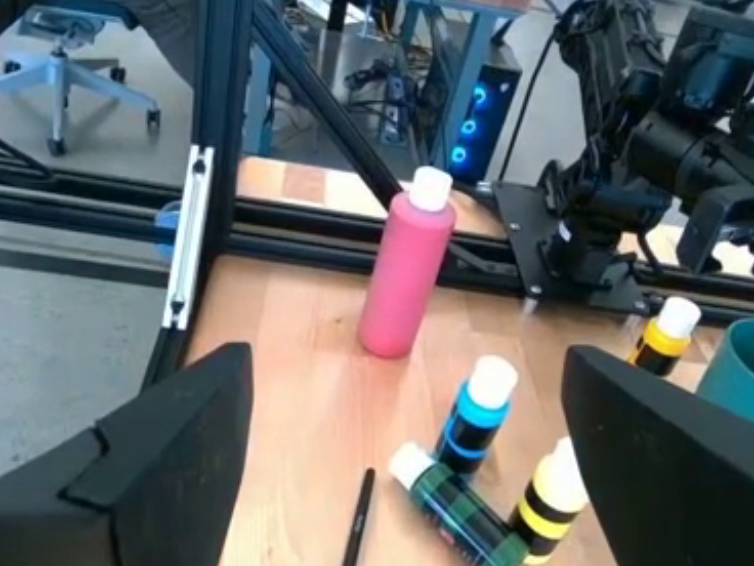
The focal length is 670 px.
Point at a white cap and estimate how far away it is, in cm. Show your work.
Location: (494, 378)
Edge pixels: (480, 406), (503, 359)
Size in pixels = sqrt((503 - 480)^2 + (406 - 359)^2) = 52 px
Actual size: about 3.4 cm
Depth = focal length * actual size / size in pixels = 670 * 3.4 / 52 = 43.8 cm
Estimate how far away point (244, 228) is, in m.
0.64
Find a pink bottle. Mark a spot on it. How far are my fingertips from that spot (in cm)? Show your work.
Where the fingertips would meet: at (418, 373), depth: about 10.9 cm
Pink bottle: at (423, 216), depth: about 48.0 cm
Forward = object depth - fingertip depth = 48.0 - 10.9 = 37.1 cm
Right of the fingertips: about 3.9 cm
Down from the fingertips: about -4.9 cm
Straight-line distance = sqrt(forward^2 + right^2 + down^2) = sqrt(37.1^2 + 3.9^2 + (-4.9)^2) = 37.6 cm
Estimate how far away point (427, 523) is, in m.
0.44
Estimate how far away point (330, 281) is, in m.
0.62
